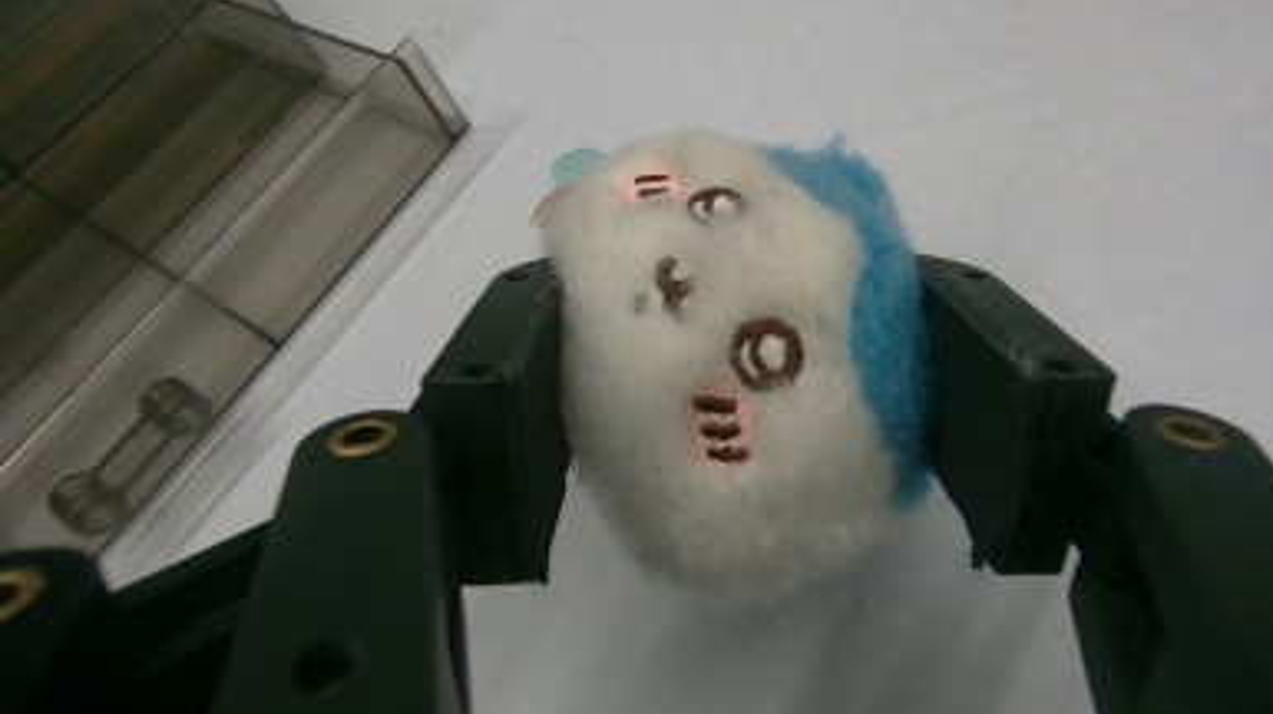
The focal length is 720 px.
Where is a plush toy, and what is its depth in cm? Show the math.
Location: (745, 368)
Opposite edges: (707, 134), (781, 594)
Size in pixels = √((781 − 707)² + (594 − 134)²) = 466 px
Physical size ≈ 6.3 cm
Depth = focal length × physical size / size in pixels = 720 × 6.3 / 466 = 9.7 cm
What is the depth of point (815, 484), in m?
0.089
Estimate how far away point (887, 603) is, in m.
0.118
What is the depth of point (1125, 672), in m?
0.069
